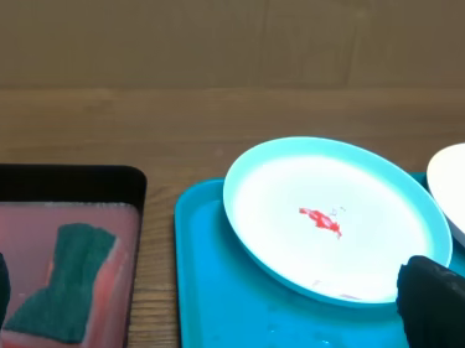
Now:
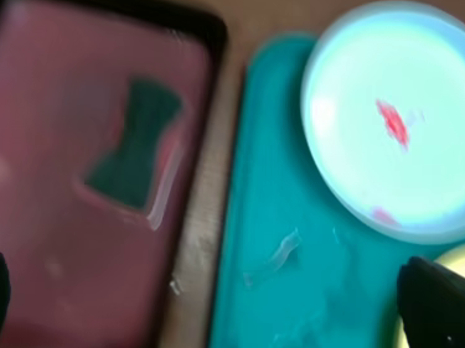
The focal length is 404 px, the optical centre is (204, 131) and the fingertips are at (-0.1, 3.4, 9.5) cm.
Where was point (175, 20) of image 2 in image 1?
[102, 195]
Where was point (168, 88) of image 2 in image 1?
[97, 227]
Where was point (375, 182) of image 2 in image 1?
[325, 270]
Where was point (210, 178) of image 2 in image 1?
[155, 312]
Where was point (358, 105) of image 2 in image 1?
[284, 214]
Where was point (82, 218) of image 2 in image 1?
out of view
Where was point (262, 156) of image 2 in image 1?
[206, 279]
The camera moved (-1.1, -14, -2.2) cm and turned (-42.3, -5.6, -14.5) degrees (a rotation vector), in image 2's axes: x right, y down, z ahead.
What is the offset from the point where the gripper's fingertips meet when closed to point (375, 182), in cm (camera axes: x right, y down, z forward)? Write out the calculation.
Same point in image 1: (325, 270)
Lens distortion: small
With the camera's turn undone = (325, 270) rotated by (42.3, 5.6, 14.5) degrees = (370, -6)
Disparity in y = -6 - 182 = -188 px
Pixels from centre = -6 - 131 = -137 px
Depth = (focal length · move down - pixels from centre · move ahead) / disparity = (404 · (-14) - (-137) · (-2.2)) / (-188) = (-5656 - 301.4) / (-188) = -5957.4 / (-188) = 31.7 cm
Right of the camera = (x - centre x) · depth / focal length = (375 - 204) · 31.7 / 404 = 13.4 cm
Down from the camera = (y - centre y) · depth / focal length = (182 - 131) · 31.7 / 404 = 4.0 cm
Offset = (right, down, depth) - fingertips = (13.4, 4.0, 31.7) - (-0.1, 3.4, 9.5) = (13.5, 0.6, 22.2) cm
If I closed now, would that point be between the fingertips? no
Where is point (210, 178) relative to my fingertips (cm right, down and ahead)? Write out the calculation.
Same point in image 1: (155, 312)
Lens distortion: small
With the camera's turn undone = (155, 312) rotated by (42.3, 5.6, 14.5) degrees = (193, -11)
Disparity in y = -11 - 178 = -189 px
Pixels from centre = -11 - 131 = -142 px
Depth = (focal length · move down - pixels from centre · move ahead) / disparity = (404 · (-14) - (-142) · (-2.2)) / (-189) = (-5656 - 312.4) / (-189) = -5968.4 / (-189) = 31.6 cm
Right of the camera = (x - centre x) · depth / focal length = (210 - 204) · 31.6 / 404 = 0.5 cm
Down from the camera = (y - centre y) · depth / focal length = (178 - 131) · 31.6 / 404 = 3.7 cm
Offset = (right, down, depth) - fingertips = (0.5, 3.7, 31.6) - (-0.1, 3.4, 9.5) = (0.6, 0.3, 22.1) cm
If I closed now, would that point be between the fingertips? no
